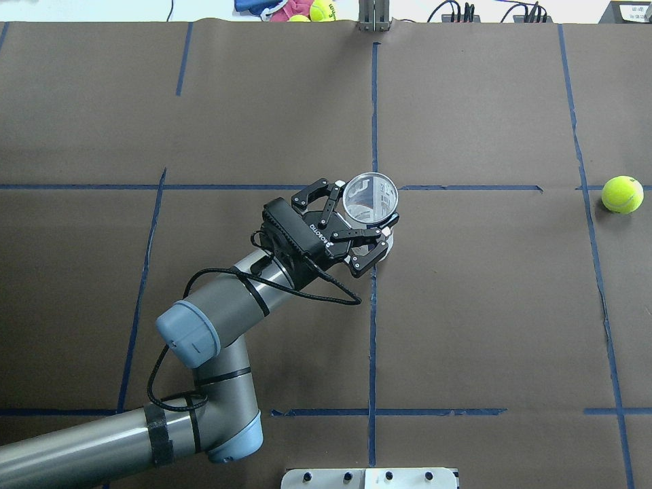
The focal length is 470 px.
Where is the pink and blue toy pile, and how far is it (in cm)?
(269, 11), 116.4 cm
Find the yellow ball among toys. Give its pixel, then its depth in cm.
(320, 11), 111.6 cm
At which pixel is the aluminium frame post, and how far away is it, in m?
(373, 14), 0.990 m
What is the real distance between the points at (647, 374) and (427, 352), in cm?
36.4
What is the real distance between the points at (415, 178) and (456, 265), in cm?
18.5
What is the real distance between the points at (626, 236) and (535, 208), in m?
0.17
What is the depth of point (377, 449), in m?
0.74
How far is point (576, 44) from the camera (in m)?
1.02
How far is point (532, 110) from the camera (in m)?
0.96
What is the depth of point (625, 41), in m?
1.02
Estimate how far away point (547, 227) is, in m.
0.87
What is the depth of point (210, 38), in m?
1.01
